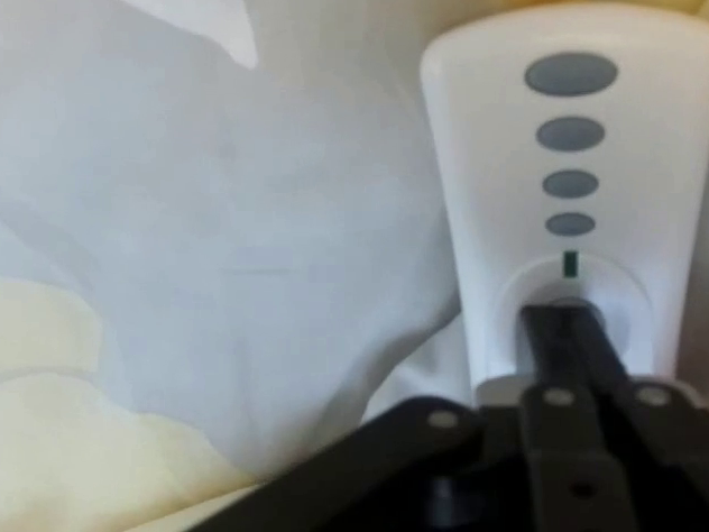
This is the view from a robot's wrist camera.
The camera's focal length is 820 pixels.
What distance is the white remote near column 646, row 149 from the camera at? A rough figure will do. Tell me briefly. Its depth is about 15 cm.
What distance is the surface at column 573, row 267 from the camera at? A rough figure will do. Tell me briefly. Its depth is about 16 cm.
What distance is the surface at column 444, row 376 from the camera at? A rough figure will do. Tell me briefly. Its depth is about 20 cm.
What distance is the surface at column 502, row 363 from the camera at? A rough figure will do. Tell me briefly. Its depth is about 17 cm.
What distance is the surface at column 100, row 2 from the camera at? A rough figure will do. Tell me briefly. Its depth is about 20 cm.
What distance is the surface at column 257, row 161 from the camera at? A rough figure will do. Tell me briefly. Its depth is about 20 cm.
